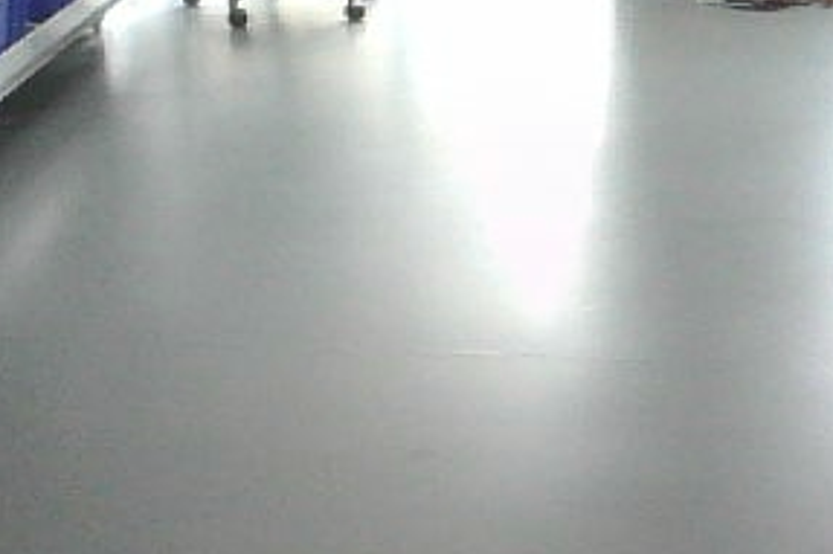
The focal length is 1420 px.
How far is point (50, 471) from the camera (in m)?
1.893
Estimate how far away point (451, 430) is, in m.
2.008
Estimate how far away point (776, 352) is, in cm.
225.6
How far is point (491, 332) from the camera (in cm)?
228.4
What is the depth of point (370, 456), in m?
1.944
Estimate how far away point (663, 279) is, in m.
2.593
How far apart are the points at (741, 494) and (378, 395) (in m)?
0.561
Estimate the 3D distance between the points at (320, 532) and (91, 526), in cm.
28.9
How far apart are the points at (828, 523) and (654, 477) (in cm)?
25.3
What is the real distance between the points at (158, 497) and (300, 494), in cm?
19.4
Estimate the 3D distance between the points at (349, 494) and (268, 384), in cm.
39.6
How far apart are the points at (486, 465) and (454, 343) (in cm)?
32.6
